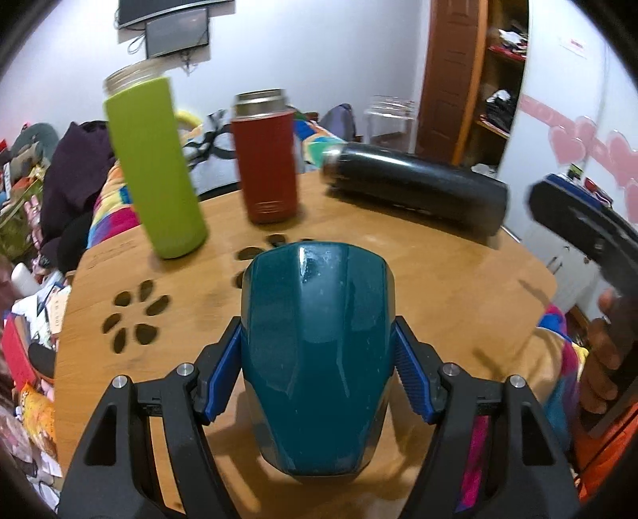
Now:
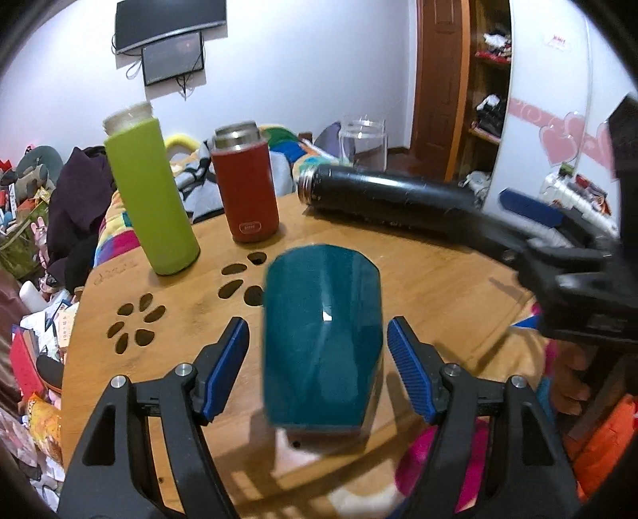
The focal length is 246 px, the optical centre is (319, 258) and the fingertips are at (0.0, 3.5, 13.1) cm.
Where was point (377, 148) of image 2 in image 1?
[403, 130]
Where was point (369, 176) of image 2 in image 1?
[399, 159]
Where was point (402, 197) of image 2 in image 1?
[433, 183]
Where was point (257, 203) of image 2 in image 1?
[278, 179]
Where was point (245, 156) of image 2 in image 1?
[267, 124]
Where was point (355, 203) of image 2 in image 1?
[383, 186]
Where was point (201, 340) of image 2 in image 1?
[215, 337]
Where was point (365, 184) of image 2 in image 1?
[395, 166]
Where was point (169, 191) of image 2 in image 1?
[176, 161]
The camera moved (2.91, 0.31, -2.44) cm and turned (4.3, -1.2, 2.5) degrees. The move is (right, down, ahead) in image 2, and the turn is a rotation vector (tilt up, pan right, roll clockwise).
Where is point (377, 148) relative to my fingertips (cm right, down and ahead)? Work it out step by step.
In image 1: (403, 130)
Lens distortion: too large to triangulate
Depth by eye ≈ 29.7 cm
Right of the camera ≈ 7.6 cm
Down from the camera ≈ -14.6 cm
Offset = (right, down, depth) - fingertips = (7.6, -14.6, 29.7) - (0.0, 3.5, 13.1) = (7.6, -18.1, 16.6) cm
Between the fingers? no
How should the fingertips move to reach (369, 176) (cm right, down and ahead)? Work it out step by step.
In image 1: (399, 159)
Lens distortion: too large to triangulate
Depth by eye ≈ 26.3 cm
Right of the camera ≈ 5.6 cm
Down from the camera ≈ -9.2 cm
Offset = (right, down, depth) - fingertips = (5.6, -9.2, 26.3) - (0.0, 3.5, 13.1) = (5.6, -12.7, 13.2) cm
Between the fingers? no
